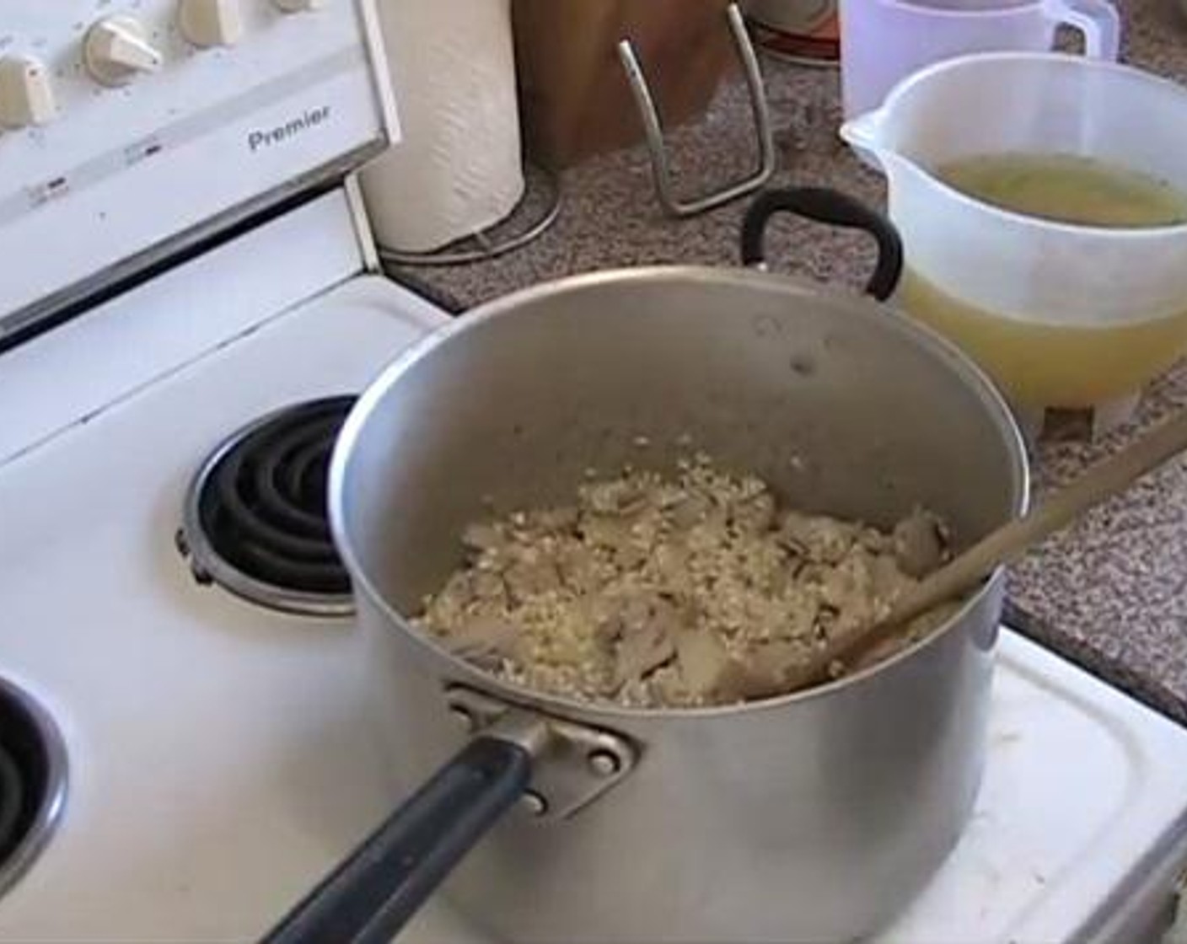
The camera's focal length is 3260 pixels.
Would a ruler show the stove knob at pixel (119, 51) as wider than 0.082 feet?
yes
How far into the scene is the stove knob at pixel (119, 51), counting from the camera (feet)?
5.5
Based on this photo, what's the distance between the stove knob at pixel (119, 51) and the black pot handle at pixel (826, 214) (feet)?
1.3
